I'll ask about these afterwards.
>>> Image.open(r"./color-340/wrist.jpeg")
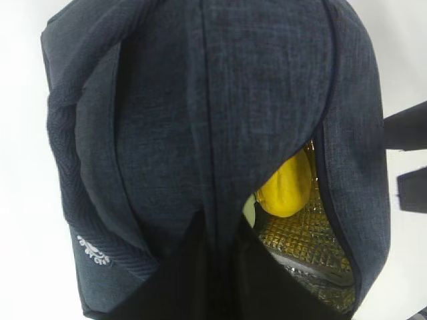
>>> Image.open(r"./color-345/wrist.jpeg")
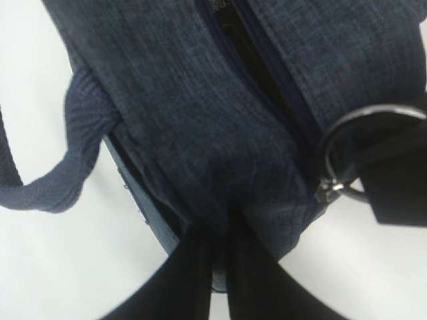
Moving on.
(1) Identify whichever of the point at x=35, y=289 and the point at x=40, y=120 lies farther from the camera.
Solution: the point at x=40, y=120
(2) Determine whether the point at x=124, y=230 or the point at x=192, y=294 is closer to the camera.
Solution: the point at x=192, y=294
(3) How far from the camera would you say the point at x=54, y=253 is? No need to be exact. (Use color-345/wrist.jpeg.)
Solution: 24 centimeters
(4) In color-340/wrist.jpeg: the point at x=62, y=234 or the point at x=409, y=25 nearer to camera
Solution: the point at x=62, y=234
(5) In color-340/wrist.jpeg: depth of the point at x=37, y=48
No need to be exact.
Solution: 23 centimeters
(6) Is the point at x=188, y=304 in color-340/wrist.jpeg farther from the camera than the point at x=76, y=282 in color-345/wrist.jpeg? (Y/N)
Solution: N
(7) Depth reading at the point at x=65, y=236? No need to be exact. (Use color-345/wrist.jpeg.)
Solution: 25 centimeters
